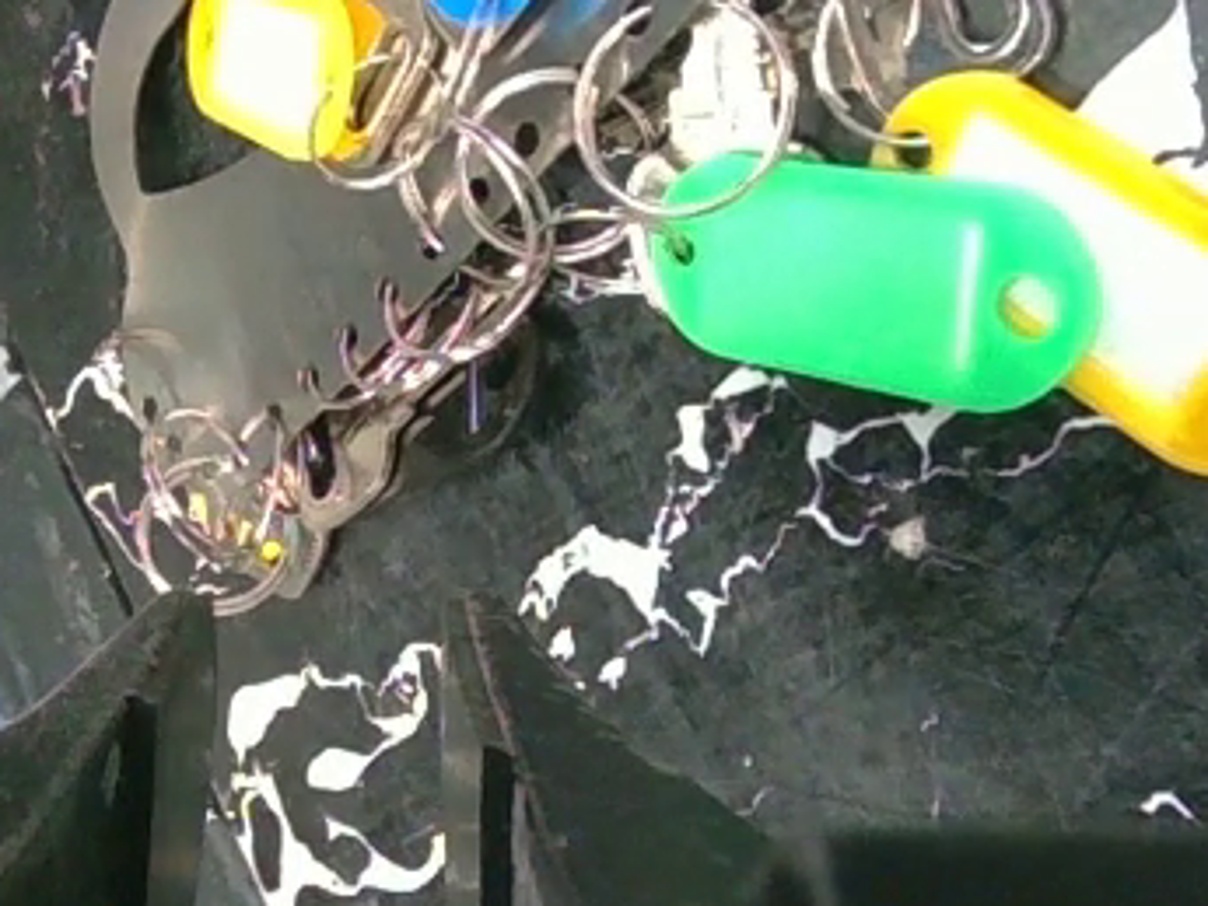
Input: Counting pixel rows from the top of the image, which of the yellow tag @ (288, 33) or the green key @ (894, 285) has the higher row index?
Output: The green key.
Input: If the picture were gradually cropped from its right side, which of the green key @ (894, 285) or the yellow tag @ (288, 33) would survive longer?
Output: The yellow tag.
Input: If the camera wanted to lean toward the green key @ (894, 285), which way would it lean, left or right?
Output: Right.
